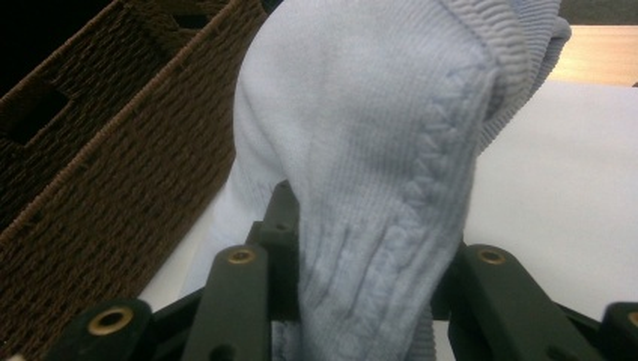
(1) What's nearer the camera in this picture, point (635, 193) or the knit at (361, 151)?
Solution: knit at (361, 151)
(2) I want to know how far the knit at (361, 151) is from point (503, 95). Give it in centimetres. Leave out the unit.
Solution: 2.9
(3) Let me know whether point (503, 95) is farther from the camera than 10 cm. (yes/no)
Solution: no
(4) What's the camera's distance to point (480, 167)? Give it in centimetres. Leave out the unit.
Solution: 25.4
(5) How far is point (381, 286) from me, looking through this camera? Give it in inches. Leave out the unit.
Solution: 2.7
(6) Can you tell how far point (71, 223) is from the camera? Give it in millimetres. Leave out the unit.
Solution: 243
